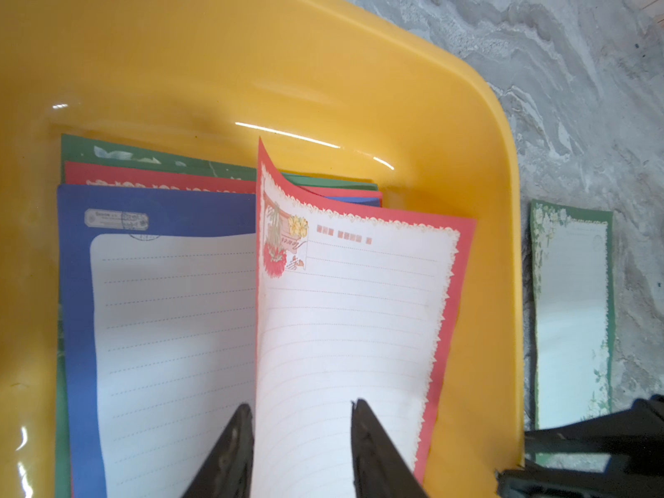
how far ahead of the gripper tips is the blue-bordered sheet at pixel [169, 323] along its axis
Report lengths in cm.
4.3 centimetres
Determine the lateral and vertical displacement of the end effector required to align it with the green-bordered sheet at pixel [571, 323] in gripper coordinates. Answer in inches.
right: 11.4 inches, then down: 4.2 inches
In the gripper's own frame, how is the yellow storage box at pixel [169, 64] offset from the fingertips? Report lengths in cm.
left: 5.7 centimetres, then up: 10.2 centimetres, then forward: 7.8 centimetres
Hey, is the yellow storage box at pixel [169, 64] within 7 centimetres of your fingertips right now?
no
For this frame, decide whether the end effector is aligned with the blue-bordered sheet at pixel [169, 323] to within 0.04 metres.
no
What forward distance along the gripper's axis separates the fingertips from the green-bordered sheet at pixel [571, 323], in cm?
17.4 centimetres
